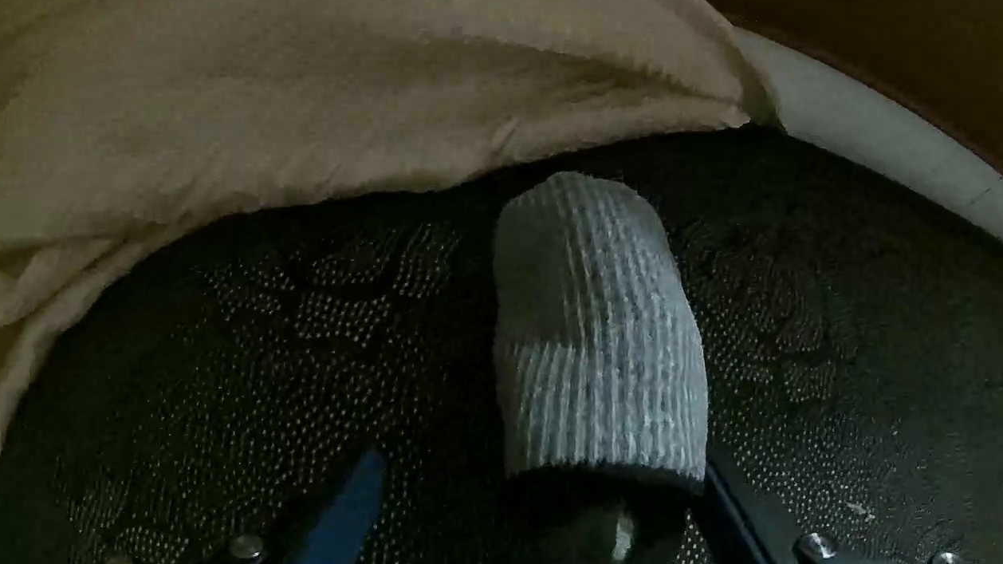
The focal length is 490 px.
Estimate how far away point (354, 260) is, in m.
0.147
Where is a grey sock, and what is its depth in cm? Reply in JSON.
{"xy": [597, 337], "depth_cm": 10.3}
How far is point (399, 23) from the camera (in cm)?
11.3
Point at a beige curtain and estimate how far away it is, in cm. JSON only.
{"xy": [247, 73], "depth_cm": 10.3}
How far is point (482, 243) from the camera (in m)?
0.158
